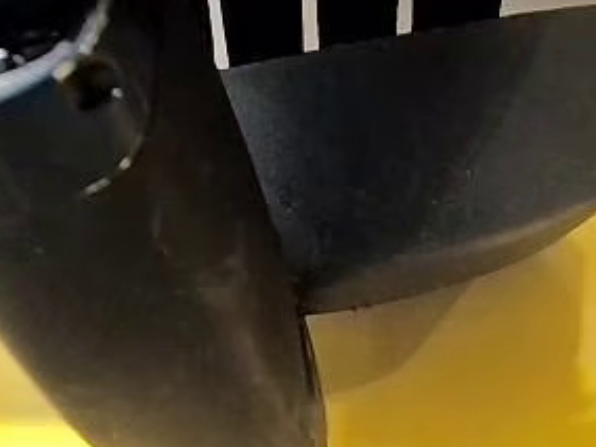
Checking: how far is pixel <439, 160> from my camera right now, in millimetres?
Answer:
The depth is 102 mm.
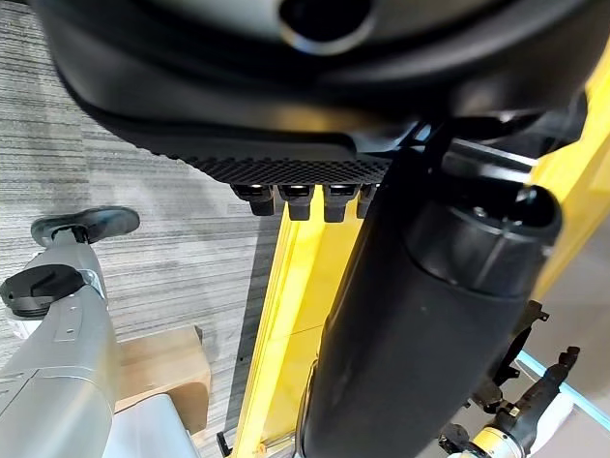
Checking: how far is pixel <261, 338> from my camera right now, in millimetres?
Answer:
The depth is 851 mm.
